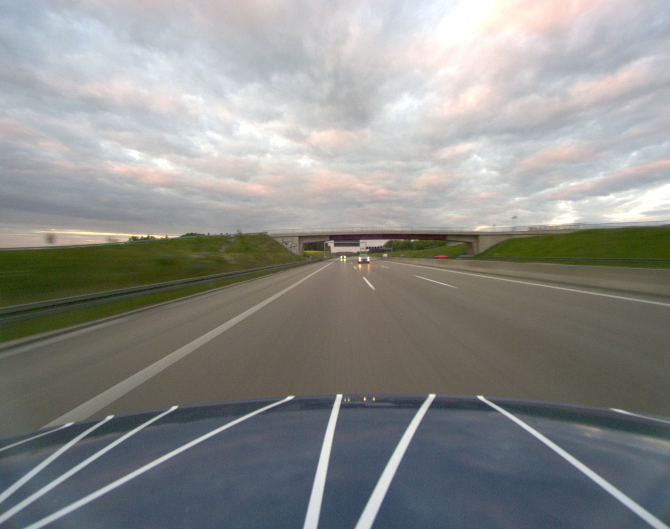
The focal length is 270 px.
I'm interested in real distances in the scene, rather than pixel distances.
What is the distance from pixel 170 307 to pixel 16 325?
14.3 feet

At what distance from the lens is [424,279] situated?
16.5m

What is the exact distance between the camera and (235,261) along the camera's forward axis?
24164 mm

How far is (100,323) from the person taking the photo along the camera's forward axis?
279 inches

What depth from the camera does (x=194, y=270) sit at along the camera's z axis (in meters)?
16.8

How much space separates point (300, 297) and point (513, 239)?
63840mm

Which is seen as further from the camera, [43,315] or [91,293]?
[91,293]

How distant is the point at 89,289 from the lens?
9929 mm

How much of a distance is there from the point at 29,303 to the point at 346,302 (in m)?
9.16

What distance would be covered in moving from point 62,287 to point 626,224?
206ft

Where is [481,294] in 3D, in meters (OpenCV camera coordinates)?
(5.66, 1.14, 10.56)

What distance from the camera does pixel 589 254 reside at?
1409 inches

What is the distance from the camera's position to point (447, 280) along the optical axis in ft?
51.8

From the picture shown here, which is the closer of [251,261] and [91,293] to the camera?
[91,293]

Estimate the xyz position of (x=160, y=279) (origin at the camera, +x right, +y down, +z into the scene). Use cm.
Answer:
(-858, 72, 1366)

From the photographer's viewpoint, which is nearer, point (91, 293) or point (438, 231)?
point (91, 293)

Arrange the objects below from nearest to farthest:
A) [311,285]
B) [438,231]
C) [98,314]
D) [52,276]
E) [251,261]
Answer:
[98,314]
[52,276]
[311,285]
[251,261]
[438,231]

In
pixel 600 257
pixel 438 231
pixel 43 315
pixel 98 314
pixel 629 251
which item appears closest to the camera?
pixel 43 315

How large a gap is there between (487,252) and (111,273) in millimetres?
67810

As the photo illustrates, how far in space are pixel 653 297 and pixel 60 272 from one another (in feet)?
63.6

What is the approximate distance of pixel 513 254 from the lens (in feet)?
170

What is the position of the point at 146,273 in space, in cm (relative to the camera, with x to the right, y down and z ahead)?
(-877, 43, 1299)

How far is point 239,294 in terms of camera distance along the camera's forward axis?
12.3 meters
